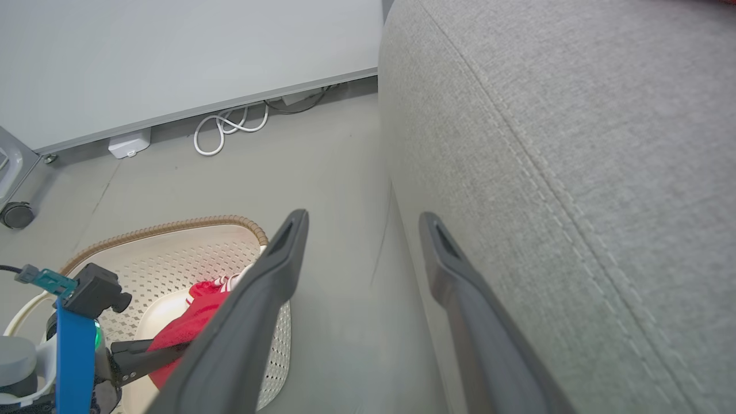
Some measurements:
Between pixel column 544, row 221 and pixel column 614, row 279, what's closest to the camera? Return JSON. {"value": "pixel column 614, row 279"}
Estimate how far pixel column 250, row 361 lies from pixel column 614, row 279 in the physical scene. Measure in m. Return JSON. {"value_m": 0.114}
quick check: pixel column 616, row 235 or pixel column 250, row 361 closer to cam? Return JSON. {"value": "pixel column 250, row 361"}
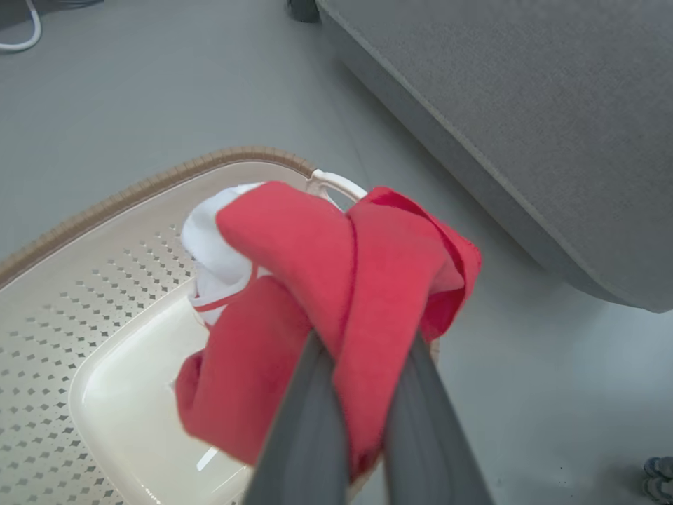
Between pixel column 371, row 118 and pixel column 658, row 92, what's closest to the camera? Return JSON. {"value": "pixel column 658, row 92"}
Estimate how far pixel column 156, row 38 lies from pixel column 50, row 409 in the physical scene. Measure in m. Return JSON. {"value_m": 0.473}
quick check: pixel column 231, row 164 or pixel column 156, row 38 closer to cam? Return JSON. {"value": "pixel column 231, row 164"}
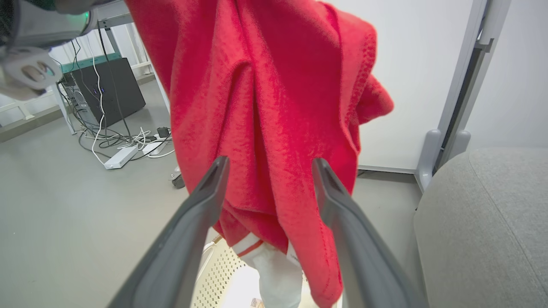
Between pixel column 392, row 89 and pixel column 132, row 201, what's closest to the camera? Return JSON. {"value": "pixel column 392, row 89"}
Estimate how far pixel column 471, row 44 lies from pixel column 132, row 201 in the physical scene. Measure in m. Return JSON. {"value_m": 1.263}
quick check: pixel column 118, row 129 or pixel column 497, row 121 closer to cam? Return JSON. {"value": "pixel column 497, row 121"}
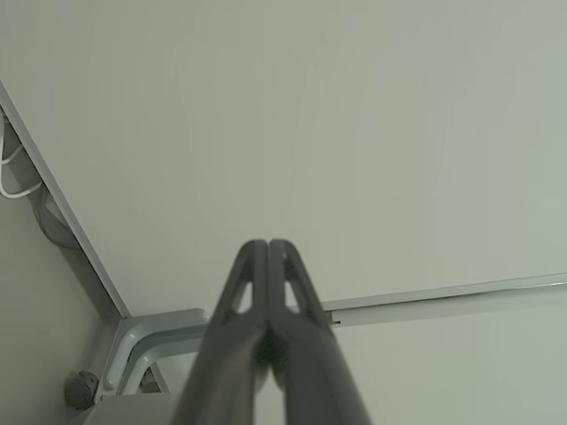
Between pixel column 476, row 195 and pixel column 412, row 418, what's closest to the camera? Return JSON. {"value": "pixel column 476, row 195"}
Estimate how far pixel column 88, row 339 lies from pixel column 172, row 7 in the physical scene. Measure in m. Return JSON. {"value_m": 0.634}
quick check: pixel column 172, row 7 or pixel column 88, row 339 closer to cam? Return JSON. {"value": "pixel column 172, row 7"}
